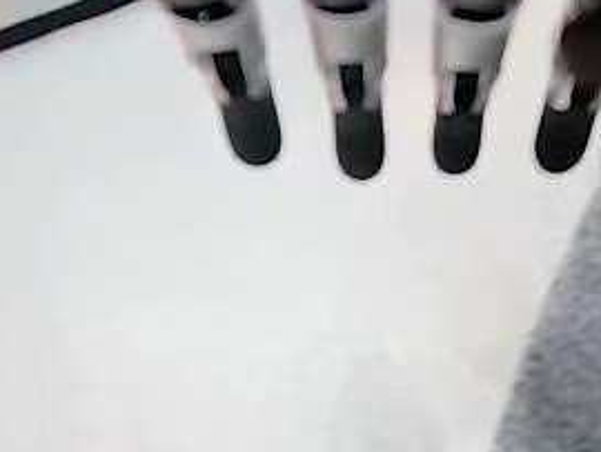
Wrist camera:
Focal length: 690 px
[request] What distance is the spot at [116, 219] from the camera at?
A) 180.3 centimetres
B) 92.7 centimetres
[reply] B
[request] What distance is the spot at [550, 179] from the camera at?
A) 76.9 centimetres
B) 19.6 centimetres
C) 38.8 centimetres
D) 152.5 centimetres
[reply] A
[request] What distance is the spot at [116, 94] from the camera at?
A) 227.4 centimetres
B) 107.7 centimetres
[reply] B
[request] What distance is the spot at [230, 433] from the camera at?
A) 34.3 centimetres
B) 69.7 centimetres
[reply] B
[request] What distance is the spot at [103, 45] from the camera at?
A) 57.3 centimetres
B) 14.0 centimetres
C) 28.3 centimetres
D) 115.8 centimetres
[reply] D
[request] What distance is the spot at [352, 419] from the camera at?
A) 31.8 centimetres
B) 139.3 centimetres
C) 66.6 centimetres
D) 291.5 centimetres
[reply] C
